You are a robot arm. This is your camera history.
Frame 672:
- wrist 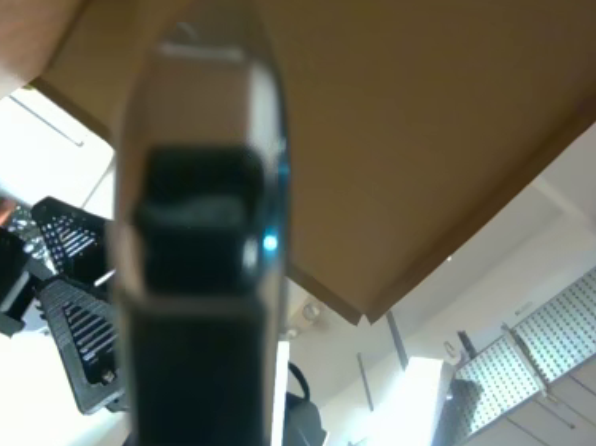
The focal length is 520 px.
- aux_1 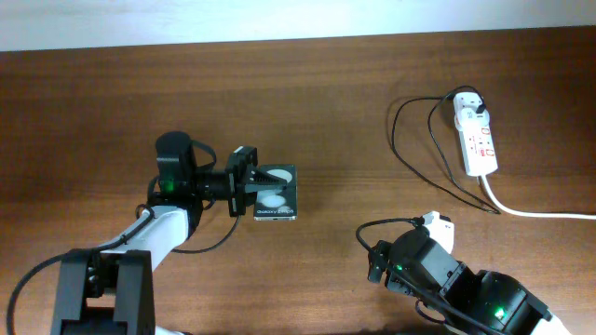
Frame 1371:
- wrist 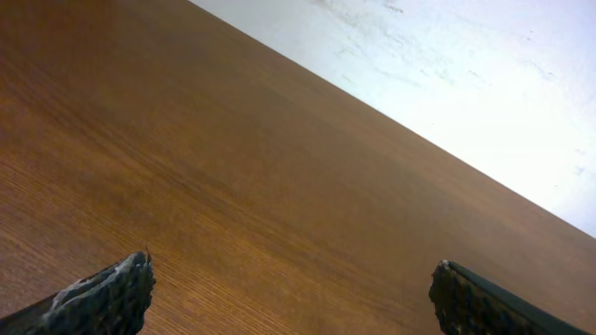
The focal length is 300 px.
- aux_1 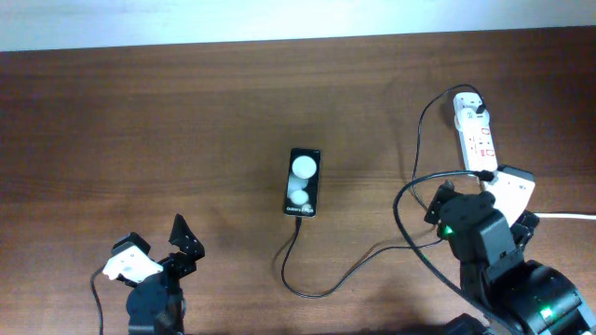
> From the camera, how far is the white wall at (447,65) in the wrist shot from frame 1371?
About 0.53 m.
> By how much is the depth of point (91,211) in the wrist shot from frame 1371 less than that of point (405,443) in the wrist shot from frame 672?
2.57 m.
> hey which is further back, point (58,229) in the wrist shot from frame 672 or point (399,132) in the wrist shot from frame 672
Point (399,132) in the wrist shot from frame 672.
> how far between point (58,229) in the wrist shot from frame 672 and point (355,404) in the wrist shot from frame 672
About 3.34 m.
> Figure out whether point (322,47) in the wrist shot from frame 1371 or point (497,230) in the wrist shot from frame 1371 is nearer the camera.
Point (497,230) in the wrist shot from frame 1371.
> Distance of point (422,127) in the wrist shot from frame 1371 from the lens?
About 0.60 m.
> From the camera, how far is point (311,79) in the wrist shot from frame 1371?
About 0.59 m.
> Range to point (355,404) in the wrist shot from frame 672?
About 3.43 m.
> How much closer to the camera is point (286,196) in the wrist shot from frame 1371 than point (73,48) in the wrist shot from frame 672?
0.46 m.
